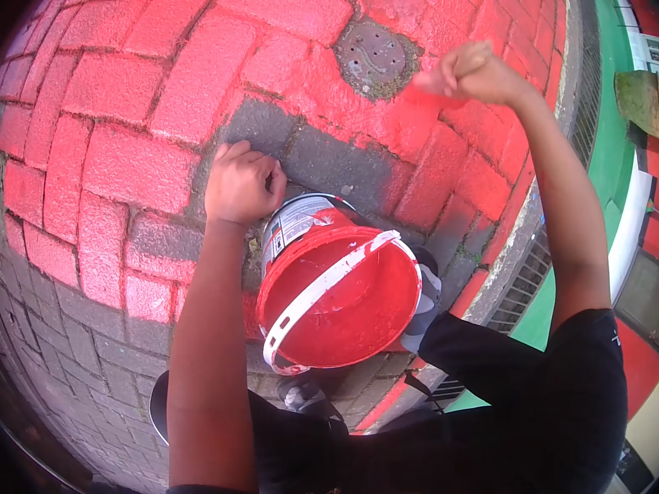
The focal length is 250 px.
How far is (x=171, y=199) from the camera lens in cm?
30.8

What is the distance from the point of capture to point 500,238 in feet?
1.854

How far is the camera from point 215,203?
0.996ft

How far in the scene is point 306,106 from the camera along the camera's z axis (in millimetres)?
321

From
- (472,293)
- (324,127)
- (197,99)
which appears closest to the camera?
(197,99)

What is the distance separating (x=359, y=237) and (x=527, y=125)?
0.237m

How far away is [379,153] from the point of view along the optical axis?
38.2cm

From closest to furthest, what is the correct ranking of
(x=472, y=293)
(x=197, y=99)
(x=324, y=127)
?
1. (x=197, y=99)
2. (x=324, y=127)
3. (x=472, y=293)

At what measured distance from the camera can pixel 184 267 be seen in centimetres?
35.8

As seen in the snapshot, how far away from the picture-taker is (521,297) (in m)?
0.814

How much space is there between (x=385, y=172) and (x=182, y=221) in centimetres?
32.7

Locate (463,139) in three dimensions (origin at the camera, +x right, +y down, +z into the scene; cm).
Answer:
(25.7, -21.0, 41.2)

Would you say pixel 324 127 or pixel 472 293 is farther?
pixel 472 293

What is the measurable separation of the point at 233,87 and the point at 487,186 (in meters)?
0.532

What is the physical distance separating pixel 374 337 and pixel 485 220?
41.4 centimetres

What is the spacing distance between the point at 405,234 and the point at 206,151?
0.370 meters

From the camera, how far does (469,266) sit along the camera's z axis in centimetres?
56.6

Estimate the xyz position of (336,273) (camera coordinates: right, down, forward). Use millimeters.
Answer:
(5, 20, 186)

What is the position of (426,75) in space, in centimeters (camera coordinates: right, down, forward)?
(13.3, -24.3, 27.8)

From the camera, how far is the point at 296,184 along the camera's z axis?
374mm

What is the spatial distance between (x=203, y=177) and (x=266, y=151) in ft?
0.320
